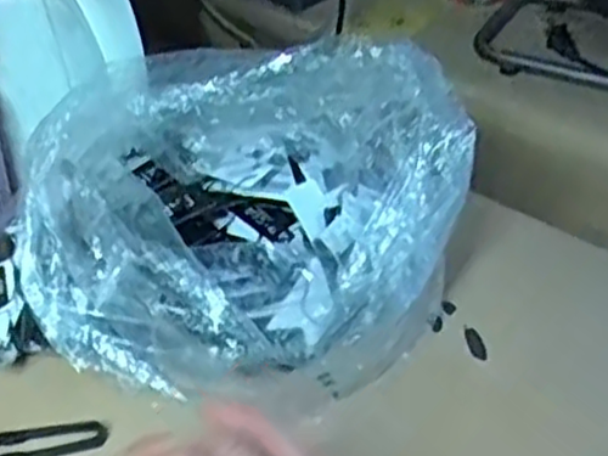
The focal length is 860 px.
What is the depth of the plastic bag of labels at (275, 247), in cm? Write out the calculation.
Edges: (21, 201), (465, 201)
True size ~ 26.9 cm
Apparent size = 465 - 21 = 444 px
Distance from the camera = focal length * true size / apparent size = 860 * 26.9 / 444 = 52.1 cm
